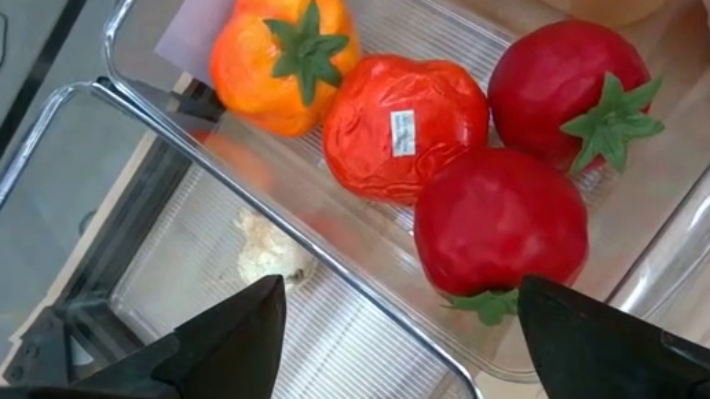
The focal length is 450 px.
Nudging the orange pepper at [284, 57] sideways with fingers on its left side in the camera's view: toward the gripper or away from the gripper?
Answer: toward the gripper
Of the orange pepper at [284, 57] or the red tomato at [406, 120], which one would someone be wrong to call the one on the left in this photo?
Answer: the red tomato
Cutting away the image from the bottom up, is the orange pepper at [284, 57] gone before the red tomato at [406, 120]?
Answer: no
